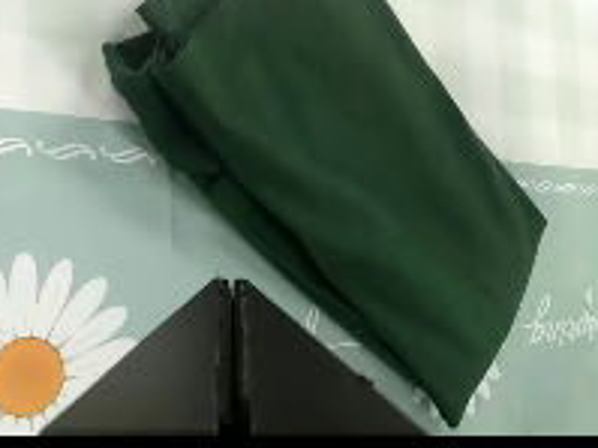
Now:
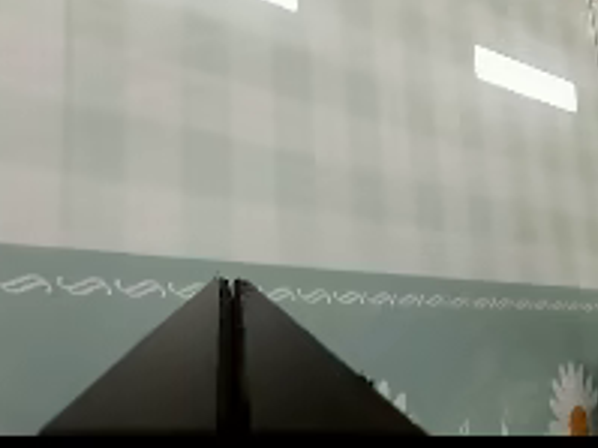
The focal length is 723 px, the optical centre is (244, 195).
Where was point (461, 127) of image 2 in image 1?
[551, 15]
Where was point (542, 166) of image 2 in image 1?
out of view
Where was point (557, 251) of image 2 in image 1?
out of view
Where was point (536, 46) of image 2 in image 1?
out of view
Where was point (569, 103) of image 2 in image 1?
out of view
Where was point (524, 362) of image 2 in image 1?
out of view
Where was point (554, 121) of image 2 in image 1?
out of view
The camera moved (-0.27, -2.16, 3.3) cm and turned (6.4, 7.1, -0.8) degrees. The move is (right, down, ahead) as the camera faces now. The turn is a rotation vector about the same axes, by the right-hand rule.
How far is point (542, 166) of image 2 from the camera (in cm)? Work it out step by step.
In image 1: out of view, so can't triangulate
Depth by eye: about 74.3 cm
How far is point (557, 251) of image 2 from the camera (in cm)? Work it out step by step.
In image 1: out of view, so can't triangulate
Depth by eye: about 72.7 cm
